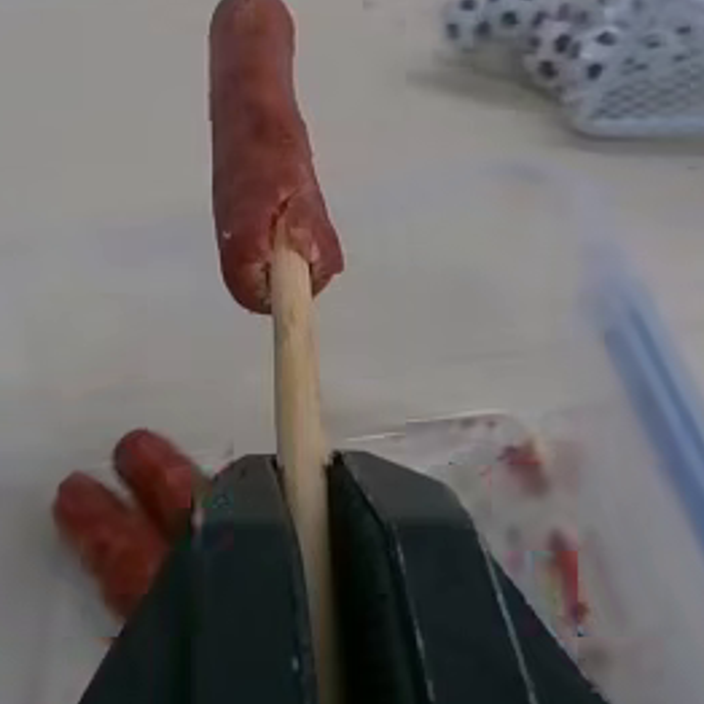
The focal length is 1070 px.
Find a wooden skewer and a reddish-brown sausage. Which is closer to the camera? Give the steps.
Wooden skewer: at (294, 382), depth ~ 10.2 cm
Reddish-brown sausage: at (259, 149), depth ~ 13.4 cm
Comparison: 10.2 < 13.4
Answer: wooden skewer
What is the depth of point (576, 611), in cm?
20.9
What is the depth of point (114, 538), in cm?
23.7
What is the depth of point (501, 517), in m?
0.231
